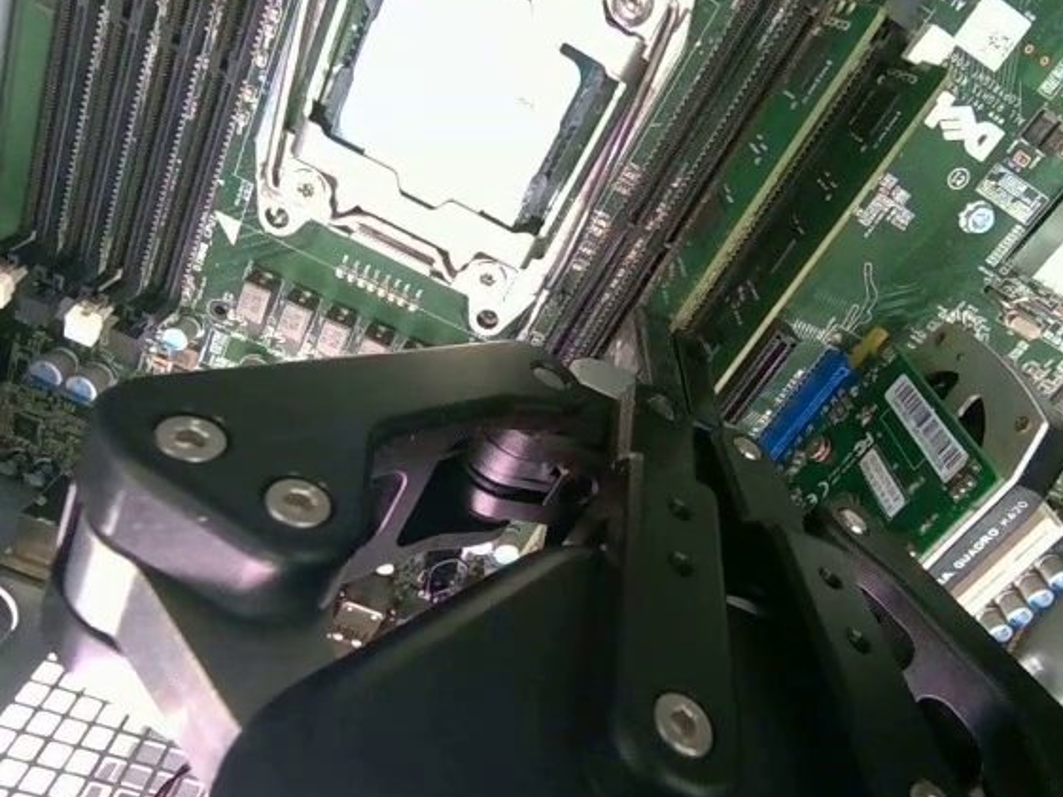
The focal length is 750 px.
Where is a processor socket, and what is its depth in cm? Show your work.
Location: (481, 88)
Edge pixels: (322, 9), (621, 156)
Size in the image = √((621 - 322)² + (156 - 9)²) = 333 px
Real size ≈ 7.0 cm
Depth = focal length × real size / size in the image = 750 × 7.0 / 333 = 15.8 cm
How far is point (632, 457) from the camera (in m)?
0.109
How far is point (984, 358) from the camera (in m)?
0.156
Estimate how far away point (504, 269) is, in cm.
18.4
